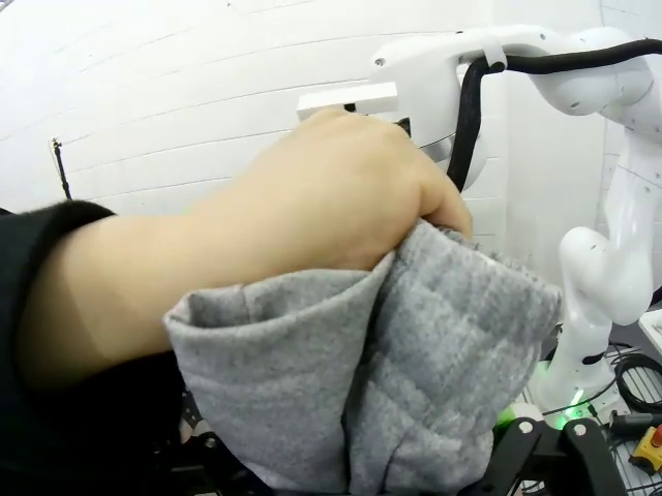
How far off is pixel (319, 31) from whoever took this picture? (in m) Tell me briefly. -> Estimated at 1.53 m.
Which of these two is further from the camera: pixel (143, 145), pixel (643, 283)? Tell me briefly. -> That would be pixel (143, 145).
So which is further, pixel (598, 198) or pixel (632, 394)? Tell me briefly. -> Pixel (598, 198) is more distant.
Is pixel (115, 111) more distant from the camera than 2.6 m? -> nope
